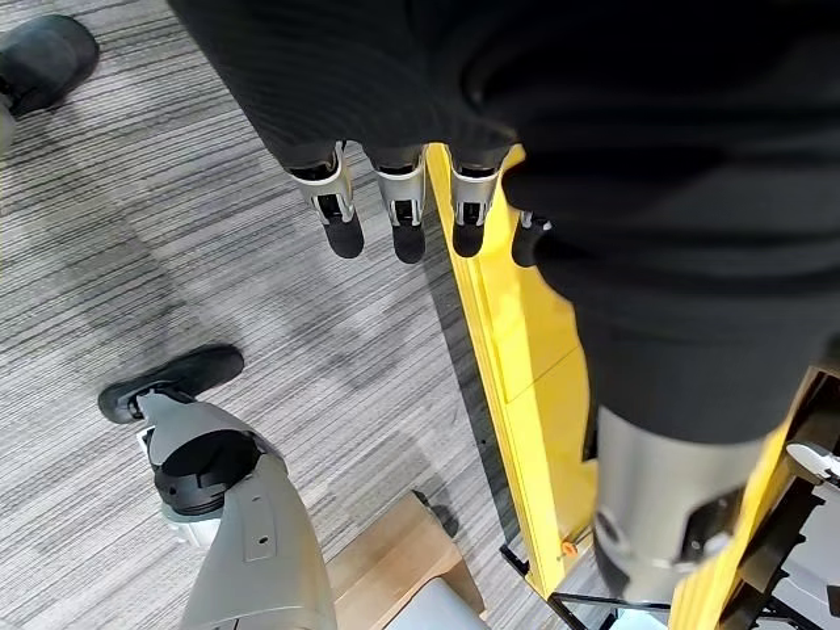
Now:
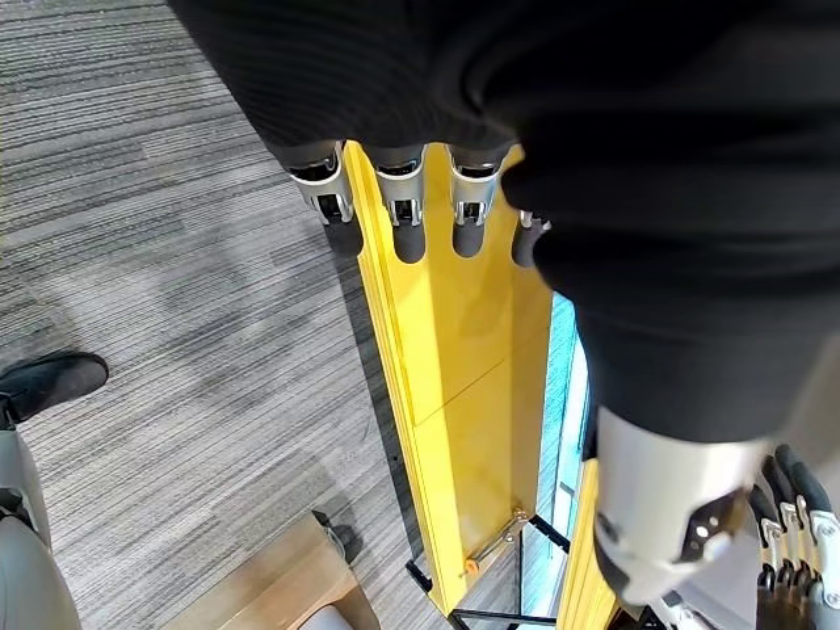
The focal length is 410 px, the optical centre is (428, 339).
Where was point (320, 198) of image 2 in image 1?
on the gripper
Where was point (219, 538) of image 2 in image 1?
[335, 513]
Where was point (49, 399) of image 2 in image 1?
[201, 385]
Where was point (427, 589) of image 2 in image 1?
[523, 573]
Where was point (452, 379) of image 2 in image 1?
[542, 355]
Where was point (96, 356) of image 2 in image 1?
[234, 348]
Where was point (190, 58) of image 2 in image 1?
hidden
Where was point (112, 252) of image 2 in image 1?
[241, 257]
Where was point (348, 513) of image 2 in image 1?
[444, 494]
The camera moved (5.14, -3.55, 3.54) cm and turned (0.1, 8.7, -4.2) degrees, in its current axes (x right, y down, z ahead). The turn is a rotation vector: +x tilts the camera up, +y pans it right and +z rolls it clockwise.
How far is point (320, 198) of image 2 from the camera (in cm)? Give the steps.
In image 1: it moves with the camera, so can't triangulate
Estimated depth: about 13.4 cm
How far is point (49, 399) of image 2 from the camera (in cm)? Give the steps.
In image 1: (201, 385)
Lens distortion: small
Without the rotation = (201, 385) rotated by (-0.1, -8.7, 4.2) degrees = (108, 370)
Disparity in x = 108 - 49 = 59 px
Pixels from centre = 108 - 428 = -320 px
Depth = (focal length * move right - pixels from centre * move ahead) / disparity = (410 * 5.14 - (-320) * 3.54) / 59 = (2107.4 - (-1132.8)) / 59 = 3240.2 / 59 = 54.9 cm
